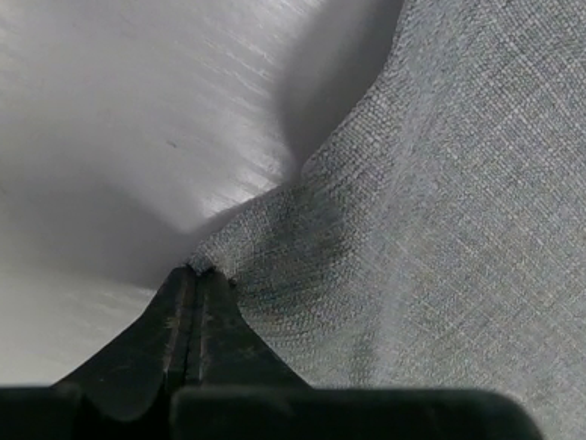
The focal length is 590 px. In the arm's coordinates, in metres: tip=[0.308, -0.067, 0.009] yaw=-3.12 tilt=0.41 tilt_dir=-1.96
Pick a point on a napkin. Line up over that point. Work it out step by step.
Napkin: pixel (490, 148)
Going straight down, the gripper lands at: (198, 281)
Gap right in the picture ≈ 0.072 m
Gap up in the picture ≈ 0.030 m
Picture right, in the arm's axes = (cos(yaw), sin(yaw)) = (cos(-3.12), sin(-3.12)) = (-1.000, -0.022)
Picture up, in the arm's axes = (-sin(yaw), cos(yaw)) = (0.022, -1.000)
Move = gap right × picture right + gap up × picture up = 0.072 × (-1.000, -0.022) + 0.030 × (0.022, -1.000) = (-0.071, -0.032) m
New position = tip + move = (0.308, -0.067) + (-0.071, -0.032) = (0.237, -0.099) m
Distance to move = √((-0.071)² + (-0.032)²) = 0.078 m
Already lined up (within 0.02 m)? 0.078 ≥ 0.02, so no
